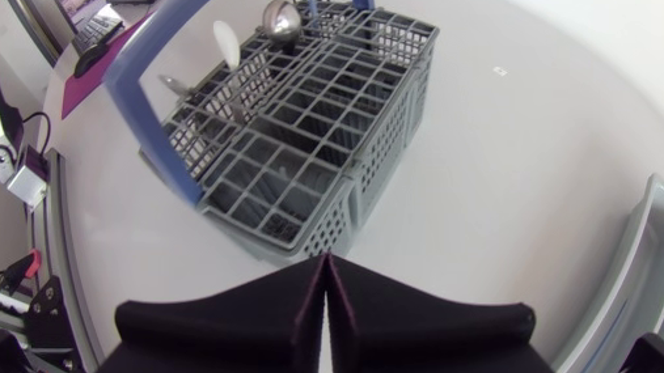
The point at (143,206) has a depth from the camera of 30.7 cm.
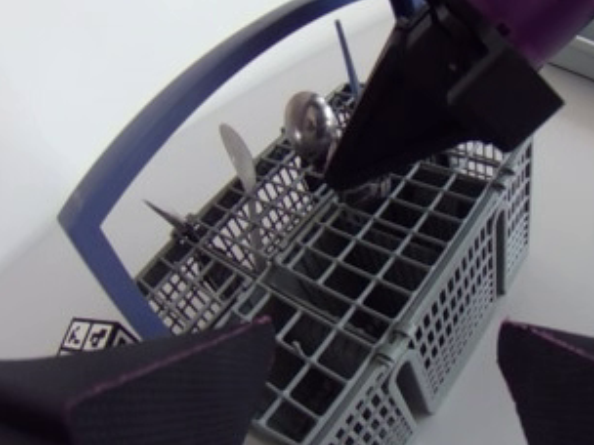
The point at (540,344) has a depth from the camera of 8.3 cm.
